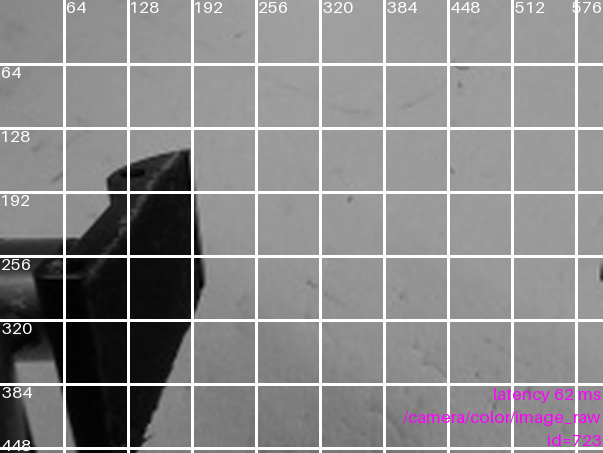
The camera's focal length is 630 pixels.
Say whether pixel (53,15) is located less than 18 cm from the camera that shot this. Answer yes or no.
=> no
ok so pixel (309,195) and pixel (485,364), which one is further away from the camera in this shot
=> pixel (309,195)
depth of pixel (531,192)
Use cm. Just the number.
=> 19.7
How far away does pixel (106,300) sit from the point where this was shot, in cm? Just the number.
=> 7.9
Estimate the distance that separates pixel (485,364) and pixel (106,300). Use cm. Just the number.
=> 11.3
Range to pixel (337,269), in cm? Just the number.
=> 17.8
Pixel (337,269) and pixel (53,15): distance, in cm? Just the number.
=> 15.0
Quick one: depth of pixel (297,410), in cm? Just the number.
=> 15.4
